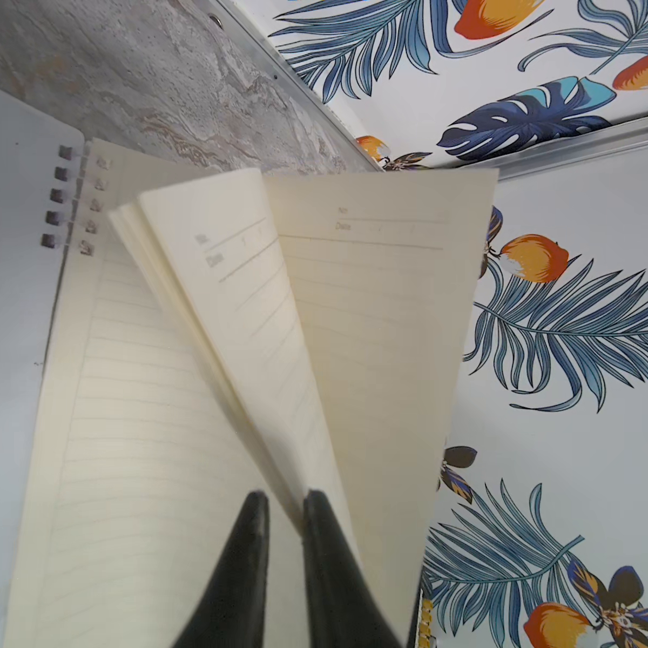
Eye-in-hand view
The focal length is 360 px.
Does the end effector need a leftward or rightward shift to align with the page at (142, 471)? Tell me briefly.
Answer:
Going by the photo, left.
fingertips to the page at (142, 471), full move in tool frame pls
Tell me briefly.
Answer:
Shift 7.4 centimeters left, 6.4 centimeters down and 6.6 centimeters forward.
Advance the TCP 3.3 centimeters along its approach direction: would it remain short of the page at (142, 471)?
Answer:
yep
